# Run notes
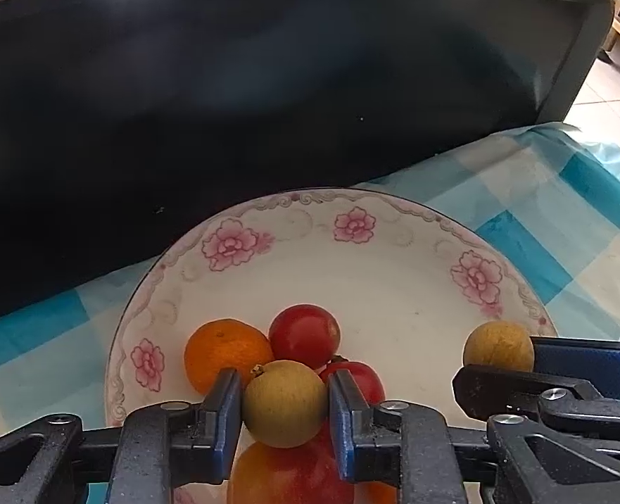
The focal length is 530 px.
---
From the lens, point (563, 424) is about 10.7 centimeters away.
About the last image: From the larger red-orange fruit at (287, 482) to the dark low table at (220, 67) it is 14.6 centimeters.
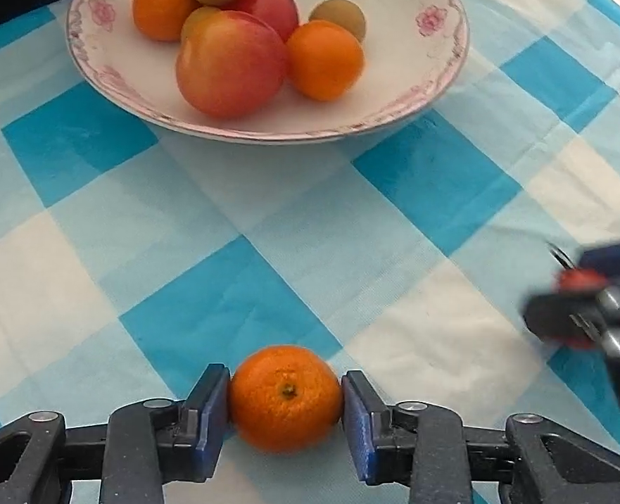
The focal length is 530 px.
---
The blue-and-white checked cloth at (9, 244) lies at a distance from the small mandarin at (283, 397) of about 12.1 centimeters.
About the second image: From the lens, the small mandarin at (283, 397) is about 13.4 centimeters away.
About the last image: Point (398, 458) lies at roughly 9.9 centimeters from the camera.
